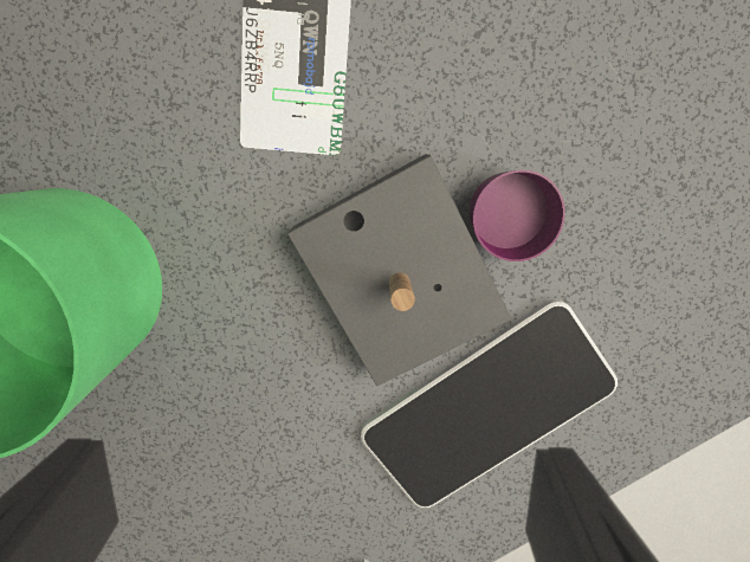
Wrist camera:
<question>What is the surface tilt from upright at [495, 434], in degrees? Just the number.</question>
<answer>90</answer>
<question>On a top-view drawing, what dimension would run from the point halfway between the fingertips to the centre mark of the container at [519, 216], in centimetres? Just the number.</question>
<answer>8.7</answer>
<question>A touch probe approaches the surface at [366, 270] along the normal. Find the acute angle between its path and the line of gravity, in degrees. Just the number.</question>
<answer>0</answer>
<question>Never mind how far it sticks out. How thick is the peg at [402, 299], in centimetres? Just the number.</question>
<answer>1.1</answer>
